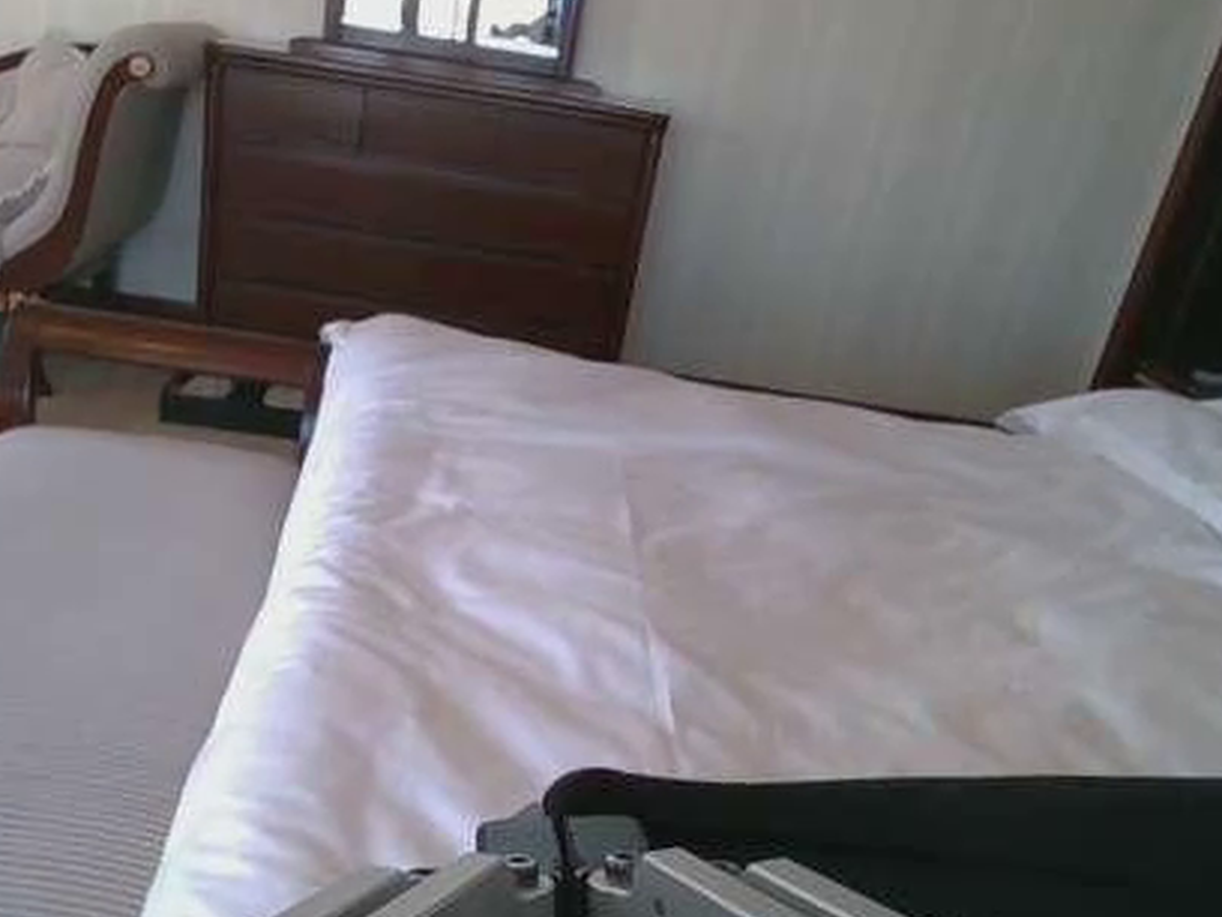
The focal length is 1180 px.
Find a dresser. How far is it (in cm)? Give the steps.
Location: (471, 199)
Edge pixels: (207, 181), (642, 229)
Apparent size = √((642 - 207)² + (229 - 181)²) = 438 px
True size ≈ 113.1 cm
Depth = focal length × true size / apparent size = 1180 × 113.1 / 438 = 304.7 cm
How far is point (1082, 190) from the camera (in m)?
3.488
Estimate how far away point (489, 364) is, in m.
1.594
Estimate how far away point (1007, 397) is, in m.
3.759
